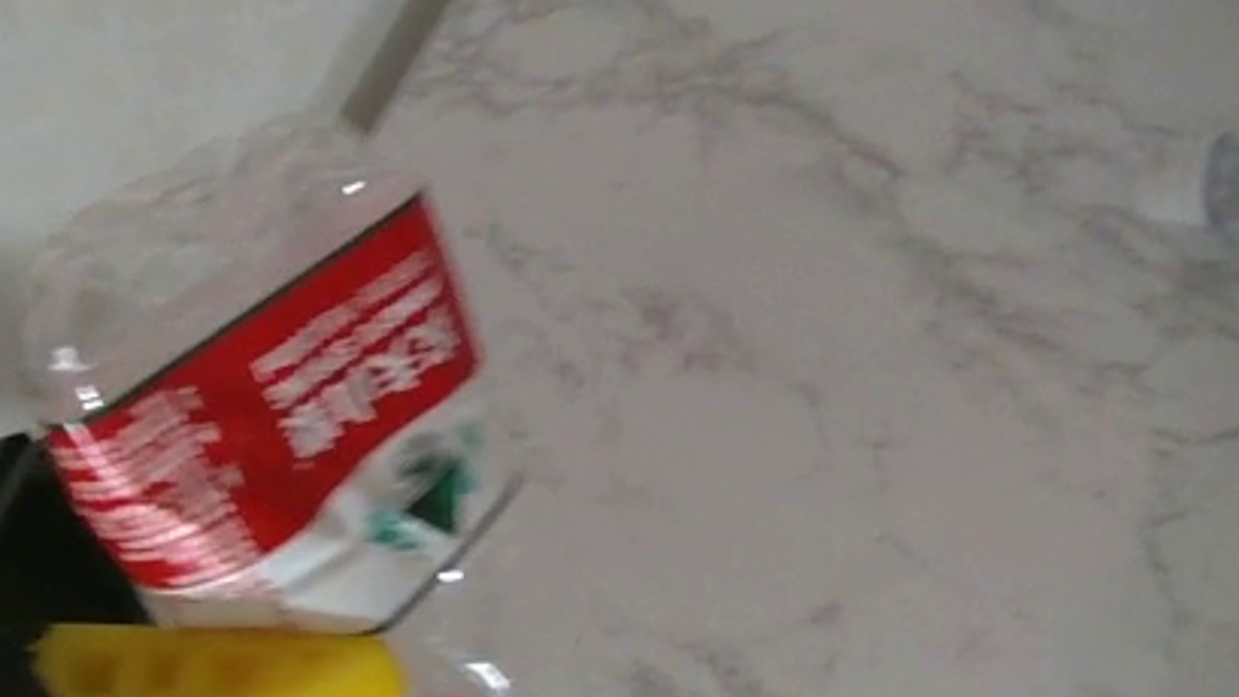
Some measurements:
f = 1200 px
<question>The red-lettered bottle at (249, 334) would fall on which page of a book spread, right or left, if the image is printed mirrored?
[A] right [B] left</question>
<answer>A</answer>
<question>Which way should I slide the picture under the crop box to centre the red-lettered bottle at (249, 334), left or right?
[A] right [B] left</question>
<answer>A</answer>
